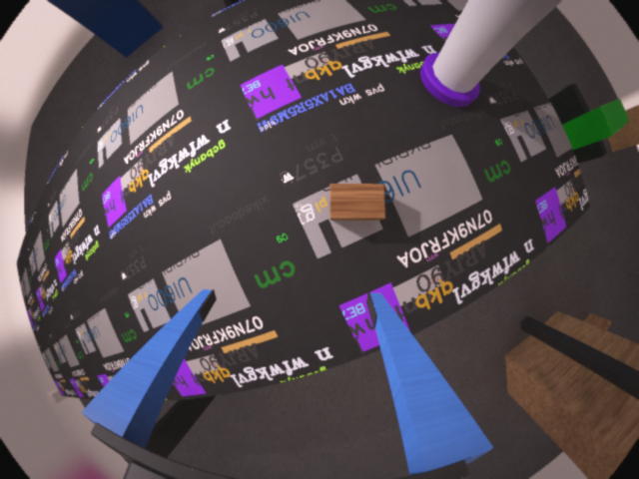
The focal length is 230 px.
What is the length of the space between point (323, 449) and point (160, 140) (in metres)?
1.914

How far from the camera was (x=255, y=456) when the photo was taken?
1249 mm

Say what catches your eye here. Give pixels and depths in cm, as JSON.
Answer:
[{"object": "block", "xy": [356, 202], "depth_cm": 22.6}]

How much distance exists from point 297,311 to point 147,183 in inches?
11.93

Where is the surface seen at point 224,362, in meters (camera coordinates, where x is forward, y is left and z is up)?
(0.290, 0.140, -0.180)

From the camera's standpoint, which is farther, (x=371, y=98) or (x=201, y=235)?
(x=201, y=235)

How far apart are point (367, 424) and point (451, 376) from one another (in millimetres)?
617

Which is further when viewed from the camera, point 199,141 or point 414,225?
point 199,141

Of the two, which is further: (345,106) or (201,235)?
(201,235)

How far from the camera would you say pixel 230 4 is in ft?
3.337

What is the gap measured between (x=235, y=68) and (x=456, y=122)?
0.333 m

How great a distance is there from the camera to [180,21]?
3.914 feet

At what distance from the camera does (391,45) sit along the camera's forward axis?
253 millimetres

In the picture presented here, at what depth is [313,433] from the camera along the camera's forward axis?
119.5 centimetres

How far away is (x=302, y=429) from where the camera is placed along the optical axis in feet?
3.937

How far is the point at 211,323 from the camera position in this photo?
0.948ft

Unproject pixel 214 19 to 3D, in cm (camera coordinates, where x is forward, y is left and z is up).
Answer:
(27.6, 20.5, 42.8)

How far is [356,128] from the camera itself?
0.865 ft
